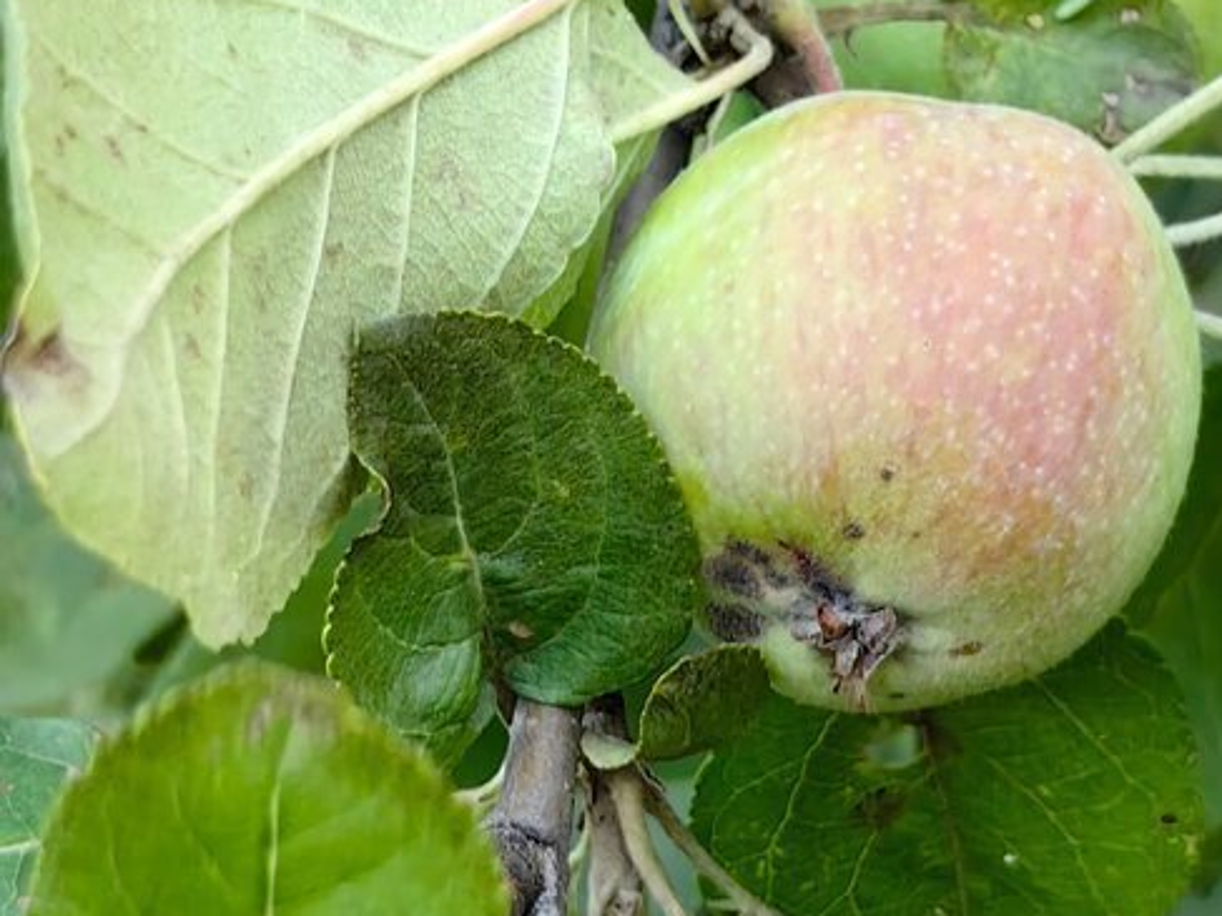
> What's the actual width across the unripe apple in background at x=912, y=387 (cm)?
Best guess: 6.5cm.
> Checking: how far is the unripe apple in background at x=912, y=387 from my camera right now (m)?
Its depth is about 0.348m.
